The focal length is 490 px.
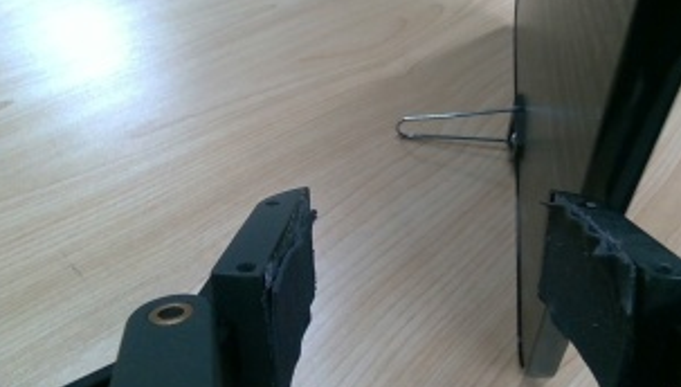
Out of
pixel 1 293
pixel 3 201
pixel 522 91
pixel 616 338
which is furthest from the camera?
pixel 522 91

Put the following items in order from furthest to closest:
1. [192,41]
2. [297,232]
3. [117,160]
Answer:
[192,41] → [117,160] → [297,232]

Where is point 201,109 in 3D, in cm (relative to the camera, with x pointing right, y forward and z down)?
(-7.7, 28.4, -4.7)

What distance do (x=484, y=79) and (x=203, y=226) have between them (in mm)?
217

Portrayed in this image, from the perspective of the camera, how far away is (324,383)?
19.7cm

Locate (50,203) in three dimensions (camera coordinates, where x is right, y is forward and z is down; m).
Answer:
(-0.132, 0.234, 0.005)

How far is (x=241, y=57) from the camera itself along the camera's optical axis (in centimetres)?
31.5

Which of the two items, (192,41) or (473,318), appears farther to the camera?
(192,41)

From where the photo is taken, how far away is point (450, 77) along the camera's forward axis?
13.17 inches

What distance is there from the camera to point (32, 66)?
287mm

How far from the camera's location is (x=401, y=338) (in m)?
0.214

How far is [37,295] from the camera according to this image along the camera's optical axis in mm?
206

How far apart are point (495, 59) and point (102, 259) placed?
11.28 inches

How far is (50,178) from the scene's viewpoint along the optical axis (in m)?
0.242

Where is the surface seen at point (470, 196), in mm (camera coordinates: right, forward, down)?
(74, 272, 2)

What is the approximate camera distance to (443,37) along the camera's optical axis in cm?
36.3

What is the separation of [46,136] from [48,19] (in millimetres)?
98

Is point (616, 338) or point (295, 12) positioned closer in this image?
point (616, 338)

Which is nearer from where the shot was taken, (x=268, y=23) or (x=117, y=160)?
(x=117, y=160)

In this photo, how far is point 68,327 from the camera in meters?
0.200

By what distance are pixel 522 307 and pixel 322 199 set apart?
11.3 cm

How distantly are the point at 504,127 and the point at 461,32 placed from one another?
10.0 centimetres
